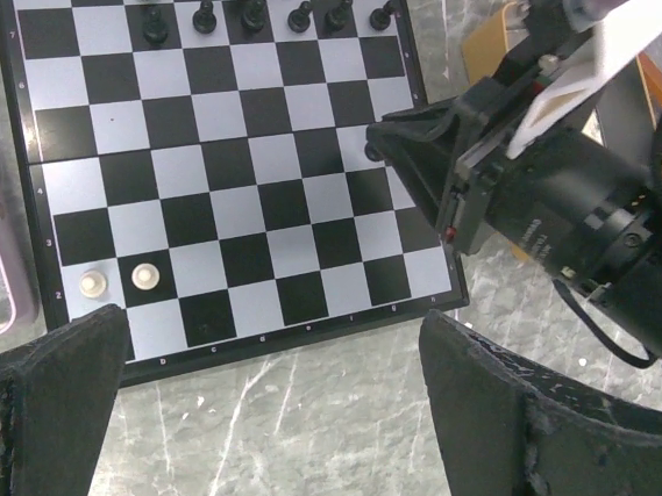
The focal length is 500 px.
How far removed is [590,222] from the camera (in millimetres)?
210

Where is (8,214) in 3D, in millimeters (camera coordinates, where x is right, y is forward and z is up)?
(-197, 291, 21)

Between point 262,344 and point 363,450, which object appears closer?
point 262,344

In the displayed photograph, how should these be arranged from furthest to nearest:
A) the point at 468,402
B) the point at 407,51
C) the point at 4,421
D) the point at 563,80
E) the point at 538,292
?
the point at 538,292
the point at 407,51
the point at 563,80
the point at 468,402
the point at 4,421

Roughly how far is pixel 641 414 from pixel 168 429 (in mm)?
294

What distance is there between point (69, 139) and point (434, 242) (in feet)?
0.833

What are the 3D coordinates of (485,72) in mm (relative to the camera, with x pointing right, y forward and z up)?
(116, 392, 133)

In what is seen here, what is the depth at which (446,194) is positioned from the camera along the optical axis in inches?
9.88

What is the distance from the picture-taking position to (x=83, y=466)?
0.113m

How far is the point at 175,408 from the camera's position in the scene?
316 millimetres

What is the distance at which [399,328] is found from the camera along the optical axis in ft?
1.227

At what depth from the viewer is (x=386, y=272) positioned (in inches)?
14.03

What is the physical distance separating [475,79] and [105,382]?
1.209 ft

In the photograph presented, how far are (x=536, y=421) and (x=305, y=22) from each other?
1.076ft

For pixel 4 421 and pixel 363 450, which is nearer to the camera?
pixel 4 421

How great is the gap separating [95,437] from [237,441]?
0.728ft

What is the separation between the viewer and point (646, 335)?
0.698ft

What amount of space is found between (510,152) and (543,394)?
0.140 metres

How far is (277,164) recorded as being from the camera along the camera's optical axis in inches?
13.28

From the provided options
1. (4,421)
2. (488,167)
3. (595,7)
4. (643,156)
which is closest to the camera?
(4,421)

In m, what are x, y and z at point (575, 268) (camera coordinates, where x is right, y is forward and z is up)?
(0.103, 0.221, -0.009)

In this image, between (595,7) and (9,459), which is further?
(595,7)

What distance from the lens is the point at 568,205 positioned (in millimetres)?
214
